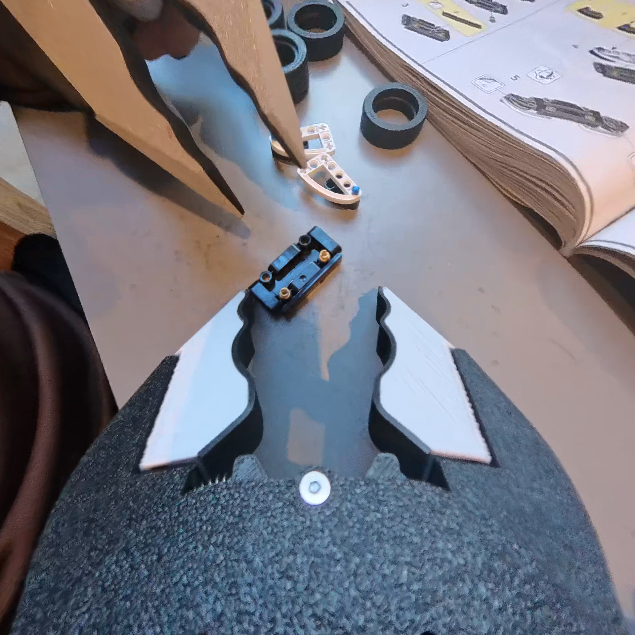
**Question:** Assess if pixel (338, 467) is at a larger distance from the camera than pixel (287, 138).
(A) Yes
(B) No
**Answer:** A

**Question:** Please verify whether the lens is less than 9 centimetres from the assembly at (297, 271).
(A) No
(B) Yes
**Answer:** A

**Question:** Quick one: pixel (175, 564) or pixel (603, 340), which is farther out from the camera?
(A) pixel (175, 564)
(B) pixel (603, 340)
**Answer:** B

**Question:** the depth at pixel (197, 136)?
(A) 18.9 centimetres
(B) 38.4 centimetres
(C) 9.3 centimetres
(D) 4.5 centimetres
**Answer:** A

